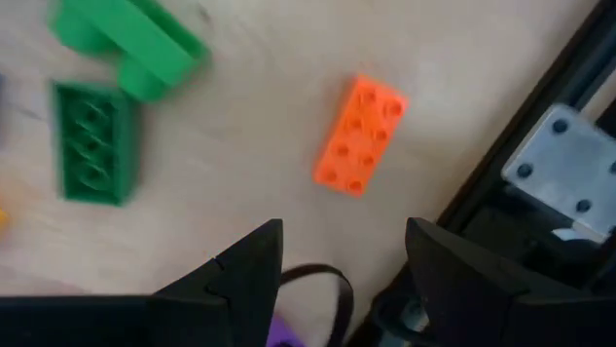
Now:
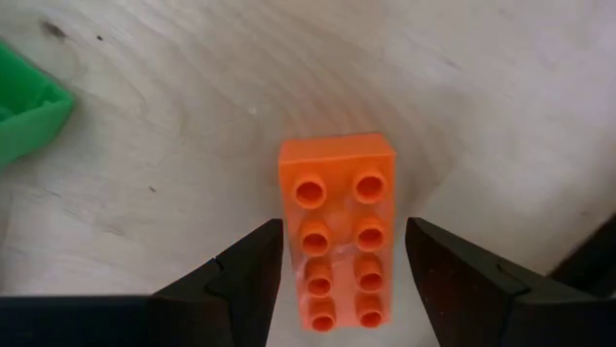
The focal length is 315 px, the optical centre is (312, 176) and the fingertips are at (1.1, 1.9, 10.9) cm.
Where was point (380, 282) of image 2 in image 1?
[371, 163]
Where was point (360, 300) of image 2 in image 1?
[356, 171]
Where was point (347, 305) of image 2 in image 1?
[348, 171]
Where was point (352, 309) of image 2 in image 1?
[349, 174]
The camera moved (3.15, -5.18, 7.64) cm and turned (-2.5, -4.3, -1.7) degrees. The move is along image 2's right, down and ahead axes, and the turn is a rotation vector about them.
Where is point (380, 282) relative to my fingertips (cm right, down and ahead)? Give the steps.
Match in image 1: (371, 163)
Lens distortion: small
With the camera's turn undone = (371, 163) rotated by (2.5, 4.3, 1.7) degrees = (397, 151)
Disparity in y = 151 − 282 = -131 px
Pixels from centre = 151 − 176 = -25 px
Depth = (focal length × move down − pixels from centre × move ahead) / disparity = (315 × (-5.18) − (-25) × 7.64) / (-131) = (-1631.7 − (-191)) / (-131) = -1440.7 / (-131) = 11.0 cm
Right of the camera = (x − centre x) × depth / focal length = (380 − 312) × 11.0 / 315 = 2.4 cm
Down from the camera = (y − centre y) × depth / focal length = (282 − 176) × 11.0 / 315 = 3.7 cm
Offset = (right, down, depth) − fingertips = (2.4, 3.7, 11.0) − (1.1, 1.9, 10.9) = (1.3, 1.8, 0.1) cm
Between the fingers? maybe
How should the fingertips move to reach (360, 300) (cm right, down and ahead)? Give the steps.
Match in image 1: (356, 171)
Lens distortion: small
With the camera's turn undone = (356, 171) rotated by (2.5, 4.3, 1.7) degrees = (381, 159)
Disparity in y = 159 − 300 = -141 px
Pixels from centre = 159 − 176 = -17 px
Depth = (focal length × move down − pixels from centre × move ahead) / disparity = (315 × (-5.18) − (-17) × 7.64) / (-141) = (-1631.7 − (-129.88)) / (-141) = -1501.82 / (-141) = 10.7 cm
Right of the camera = (x − centre x) × depth / focal length = (360 − 312) × 10.7 / 315 = 1.6 cm
Down from the camera = (y − centre y) × depth / focal length = (300 − 176) × 10.7 / 315 = 4.2 cm
Offset = (right, down, depth) − fingertips = (1.6, 4.2, 10.7) − (1.1, 1.9, 10.9) = (0.5, 2.3, -0.2) cm
Between the fingers? no
